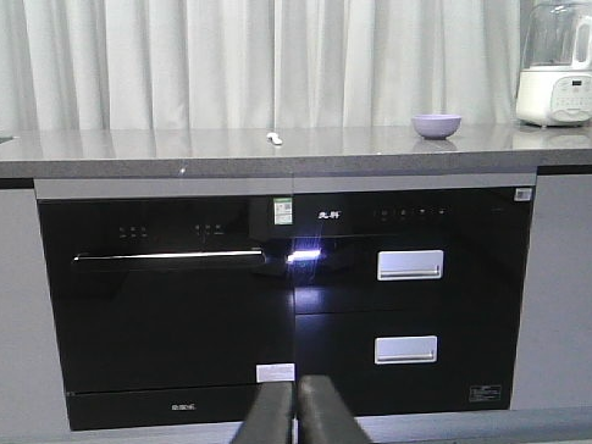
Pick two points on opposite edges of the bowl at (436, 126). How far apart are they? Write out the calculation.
Physical size ~ 11.3 cm
Opposite edges: (414, 126), (458, 126)
Apparent size = 458 - 414 = 44 px
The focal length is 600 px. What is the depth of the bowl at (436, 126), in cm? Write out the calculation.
Depth = focal length * physical size / apparent size = 600 * 11.3 / 44 = 154.1 cm
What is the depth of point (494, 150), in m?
1.43
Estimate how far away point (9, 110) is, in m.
1.95
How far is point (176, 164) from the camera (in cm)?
137.5
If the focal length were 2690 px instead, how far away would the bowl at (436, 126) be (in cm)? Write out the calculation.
Depth = focal length * physical size / apparent size = 2690 * 11.3 / 44 = 690.8 cm
